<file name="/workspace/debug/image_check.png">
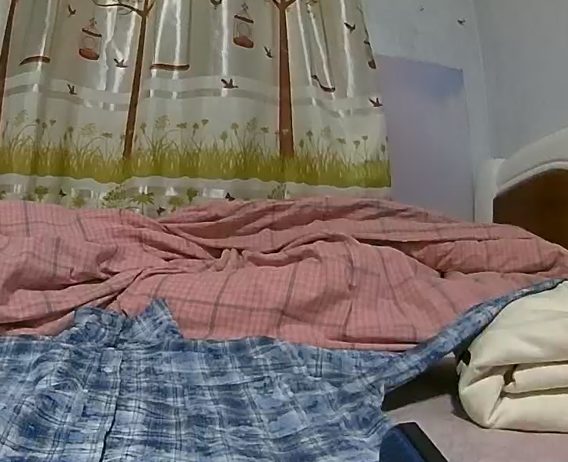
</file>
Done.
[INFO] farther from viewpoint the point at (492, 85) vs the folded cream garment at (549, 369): point at (492, 85)
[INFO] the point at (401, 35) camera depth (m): 1.6
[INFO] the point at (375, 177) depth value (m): 1.5
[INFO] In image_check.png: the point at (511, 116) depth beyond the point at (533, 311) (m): 1.1
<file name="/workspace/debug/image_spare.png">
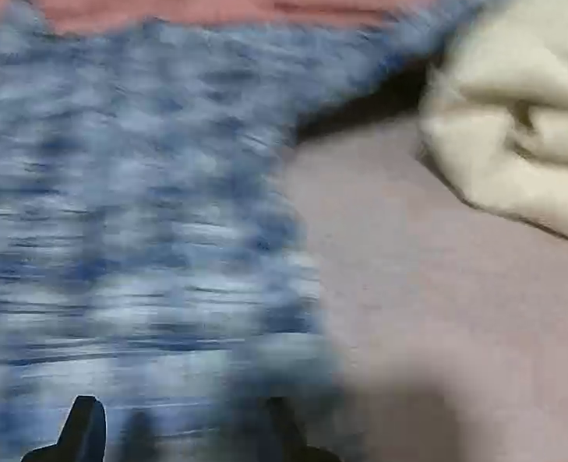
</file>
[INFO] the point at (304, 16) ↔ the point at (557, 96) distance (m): 0.3
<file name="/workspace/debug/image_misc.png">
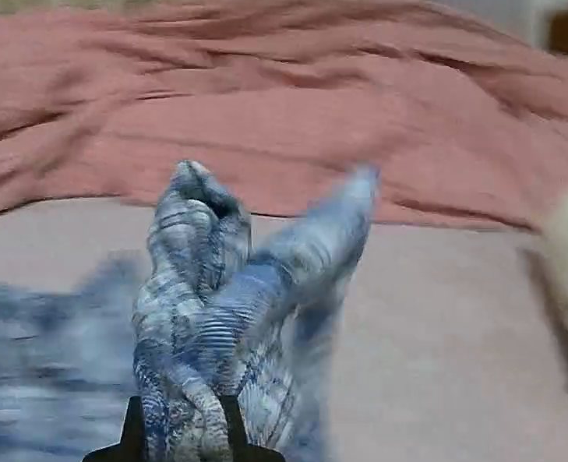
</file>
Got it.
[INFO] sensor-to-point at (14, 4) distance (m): 0.9
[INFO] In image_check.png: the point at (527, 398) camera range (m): 0.4
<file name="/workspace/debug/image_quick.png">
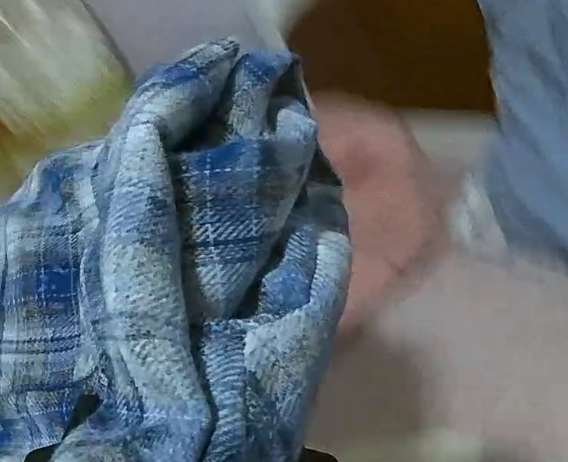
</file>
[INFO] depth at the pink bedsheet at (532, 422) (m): 0.3
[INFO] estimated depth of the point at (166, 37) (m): 1.1
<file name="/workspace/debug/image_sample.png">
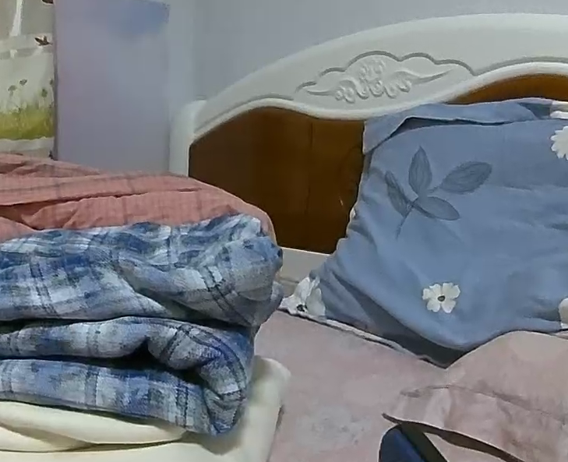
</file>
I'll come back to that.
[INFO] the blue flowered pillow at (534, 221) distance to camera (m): 0.6
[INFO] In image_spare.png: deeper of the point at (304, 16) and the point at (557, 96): point at (304, 16)
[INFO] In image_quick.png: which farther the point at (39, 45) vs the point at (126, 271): point at (39, 45)
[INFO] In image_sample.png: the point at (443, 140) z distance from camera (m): 0.7
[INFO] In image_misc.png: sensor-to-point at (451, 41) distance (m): 0.7
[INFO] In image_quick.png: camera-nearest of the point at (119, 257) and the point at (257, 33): point at (119, 257)
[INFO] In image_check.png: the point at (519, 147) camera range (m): 1.5
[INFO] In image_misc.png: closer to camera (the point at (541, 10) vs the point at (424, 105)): point at (424, 105)
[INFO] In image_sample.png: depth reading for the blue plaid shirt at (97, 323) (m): 0.2
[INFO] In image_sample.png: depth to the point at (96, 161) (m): 1.3
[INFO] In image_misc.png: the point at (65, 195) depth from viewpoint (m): 0.5
